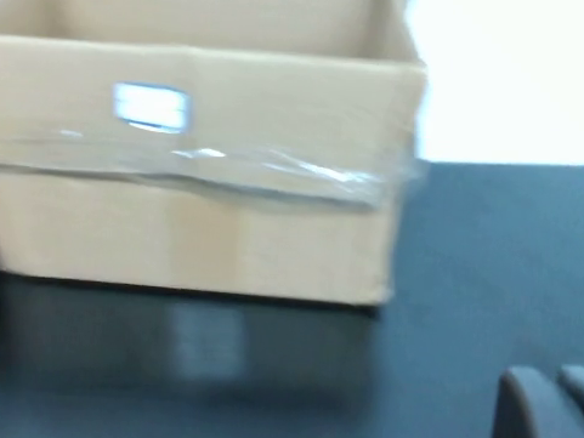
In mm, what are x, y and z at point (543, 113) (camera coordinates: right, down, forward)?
(224, -94, 676)

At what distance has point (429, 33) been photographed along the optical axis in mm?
636

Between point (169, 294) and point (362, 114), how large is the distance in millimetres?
204

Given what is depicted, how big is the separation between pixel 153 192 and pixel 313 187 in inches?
4.09

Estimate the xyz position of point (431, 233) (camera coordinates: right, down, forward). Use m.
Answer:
(0.113, 0.012, 0.602)

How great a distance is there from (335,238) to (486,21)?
27.1 cm

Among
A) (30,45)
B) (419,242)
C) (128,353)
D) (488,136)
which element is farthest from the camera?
(488,136)

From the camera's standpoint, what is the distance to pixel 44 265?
0.520 m

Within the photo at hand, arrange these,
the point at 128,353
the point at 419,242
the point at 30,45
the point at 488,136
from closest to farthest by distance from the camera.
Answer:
1. the point at 30,45
2. the point at 128,353
3. the point at 419,242
4. the point at 488,136

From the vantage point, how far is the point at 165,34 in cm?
58.6

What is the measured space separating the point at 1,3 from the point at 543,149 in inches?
18.91

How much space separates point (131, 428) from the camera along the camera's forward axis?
0.426 metres

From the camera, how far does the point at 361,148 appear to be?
424 mm

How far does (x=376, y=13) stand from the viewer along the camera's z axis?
564 mm

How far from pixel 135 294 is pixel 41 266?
0.070 m

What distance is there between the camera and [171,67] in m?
0.404

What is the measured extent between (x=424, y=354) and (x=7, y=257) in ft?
0.975

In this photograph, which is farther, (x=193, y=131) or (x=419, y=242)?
(x=419, y=242)

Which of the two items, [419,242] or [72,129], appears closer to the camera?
[72,129]

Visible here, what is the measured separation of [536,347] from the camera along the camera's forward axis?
1.646 feet

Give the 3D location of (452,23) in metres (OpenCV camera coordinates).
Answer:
(0.134, -0.164, 0.631)

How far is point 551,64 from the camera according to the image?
0.650 meters
